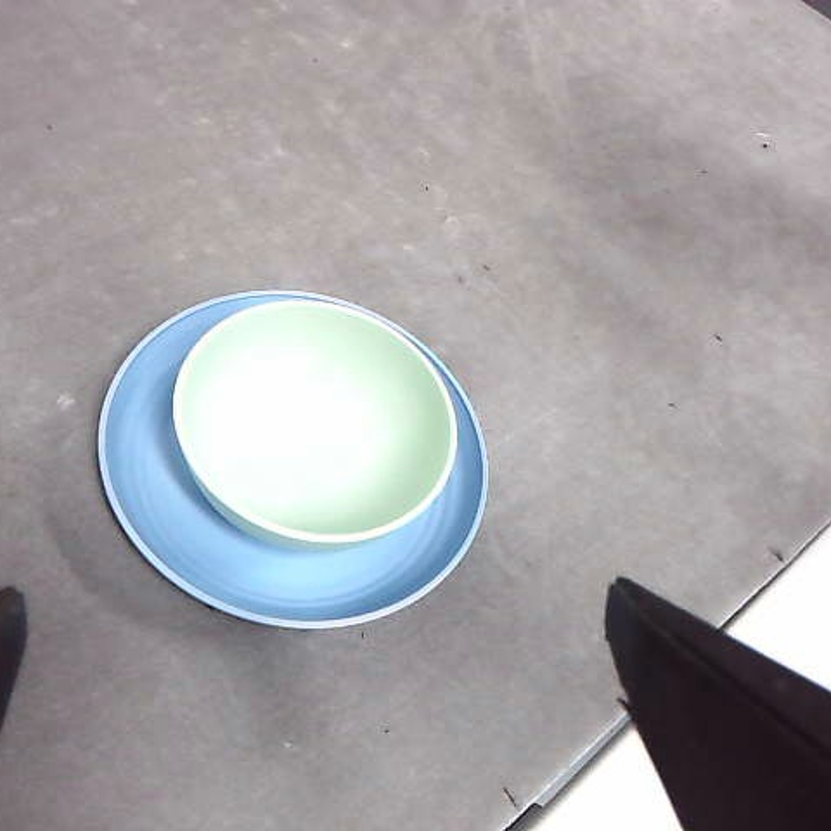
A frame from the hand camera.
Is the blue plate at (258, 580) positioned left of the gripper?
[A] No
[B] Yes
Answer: B
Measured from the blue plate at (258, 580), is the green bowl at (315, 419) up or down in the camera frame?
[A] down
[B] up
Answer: B
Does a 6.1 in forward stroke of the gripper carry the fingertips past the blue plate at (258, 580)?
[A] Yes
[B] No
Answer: B
